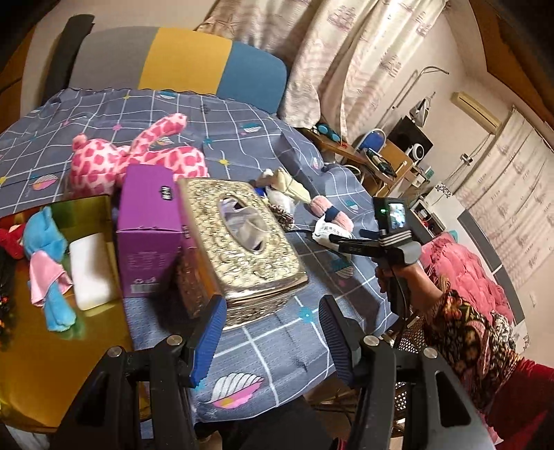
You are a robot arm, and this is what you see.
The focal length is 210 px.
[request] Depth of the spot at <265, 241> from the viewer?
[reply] 21.9 cm.
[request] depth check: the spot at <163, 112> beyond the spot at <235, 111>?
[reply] No.
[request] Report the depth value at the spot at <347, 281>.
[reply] 41.0 cm.
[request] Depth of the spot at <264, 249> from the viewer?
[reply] 21.1 cm.
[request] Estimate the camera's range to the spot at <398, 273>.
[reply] 31.3 cm.
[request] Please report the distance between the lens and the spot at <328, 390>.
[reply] 63.1 cm.
